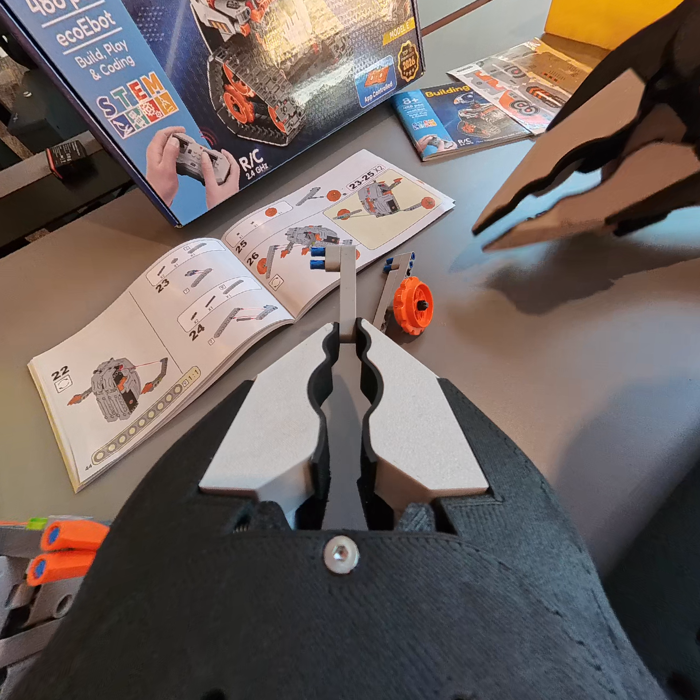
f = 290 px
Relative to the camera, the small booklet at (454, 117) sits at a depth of 32 centimetres.
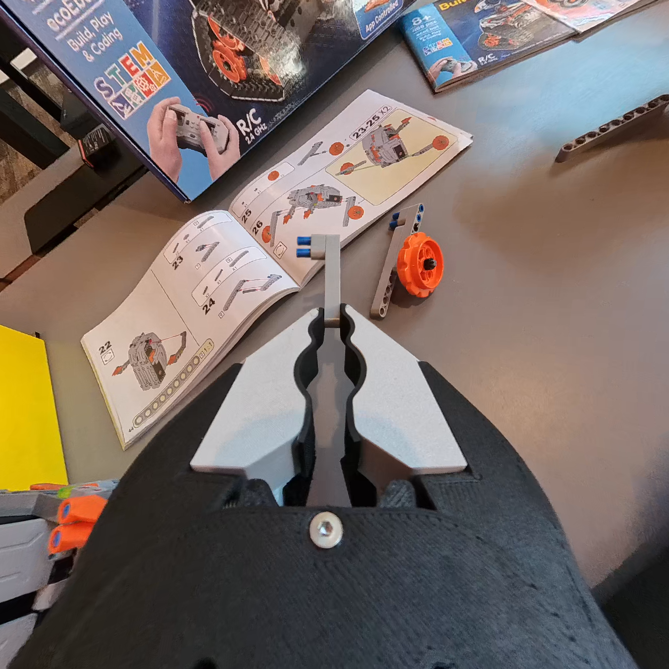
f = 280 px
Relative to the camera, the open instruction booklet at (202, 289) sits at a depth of 23 centimetres.
